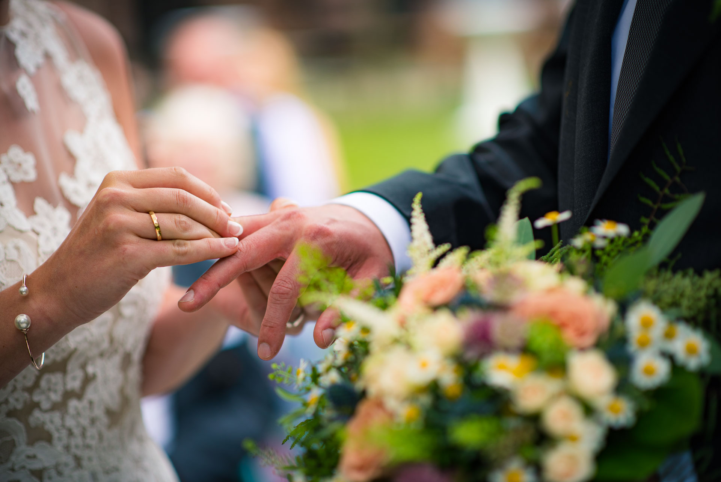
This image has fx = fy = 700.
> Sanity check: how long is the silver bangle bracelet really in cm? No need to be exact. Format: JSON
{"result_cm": 7}
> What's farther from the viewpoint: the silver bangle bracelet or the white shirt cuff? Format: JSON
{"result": "white shirt cuff"}
